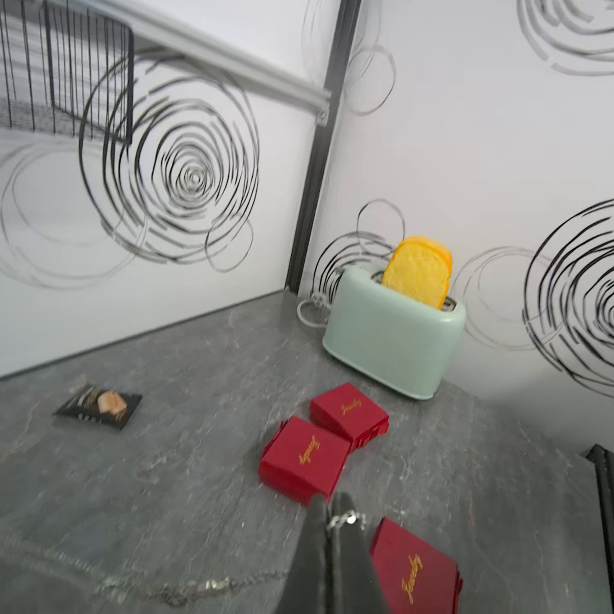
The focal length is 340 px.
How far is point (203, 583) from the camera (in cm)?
30.6
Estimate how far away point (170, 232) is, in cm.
59.4
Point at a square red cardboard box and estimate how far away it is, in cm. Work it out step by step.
Location: (344, 412)
Opposite edges: (323, 394), (373, 437)
Size in pixels = sqrt((373 - 323)^2 + (437 - 394)^2) = 66 px
Real size ≈ 9.0 cm
Distance = focal length * real size / size in pixels = 340 * 9.0 / 66 = 46.4 cm
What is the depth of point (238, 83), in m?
0.573
